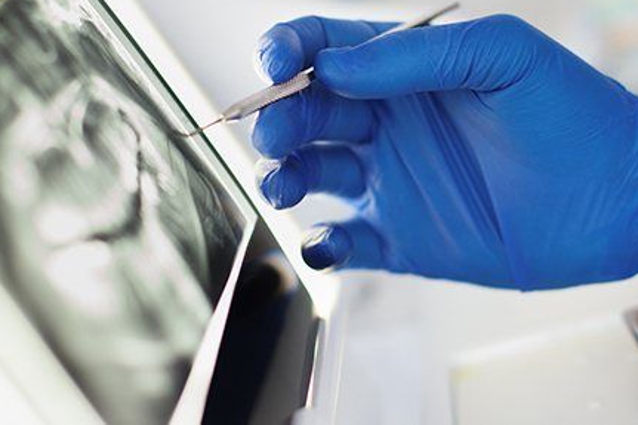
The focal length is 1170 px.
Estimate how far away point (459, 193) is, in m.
0.658
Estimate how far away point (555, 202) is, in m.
0.639
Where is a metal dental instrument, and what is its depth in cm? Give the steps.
Position in the image: (299, 82)
Edge pixels: (184, 135), (456, 2)
Size in the image = sqrt((456 - 184)^2 + (135 - 2)^2) = 303 px
True size ≈ 14.5 cm
Distance from the camera = focal length * true size / size in the image = 1170 * 14.5 / 303 = 56.0 cm
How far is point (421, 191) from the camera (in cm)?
66.7
